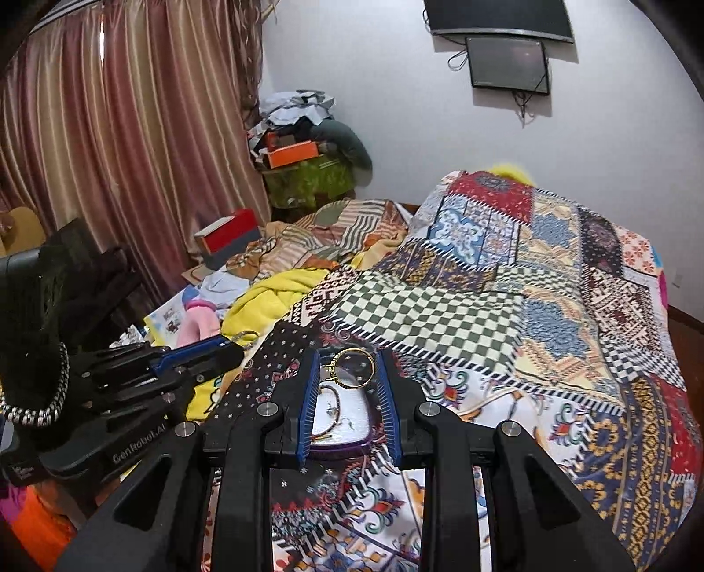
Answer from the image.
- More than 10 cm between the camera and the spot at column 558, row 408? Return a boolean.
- True
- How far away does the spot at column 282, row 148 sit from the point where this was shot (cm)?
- Approx. 137.5 cm
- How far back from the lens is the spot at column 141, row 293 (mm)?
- Approx. 1371 mm
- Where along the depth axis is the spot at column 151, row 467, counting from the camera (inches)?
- Approx. 1.8 in
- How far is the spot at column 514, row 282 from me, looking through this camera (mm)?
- Approx. 410 mm
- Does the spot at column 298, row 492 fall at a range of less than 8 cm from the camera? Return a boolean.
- False
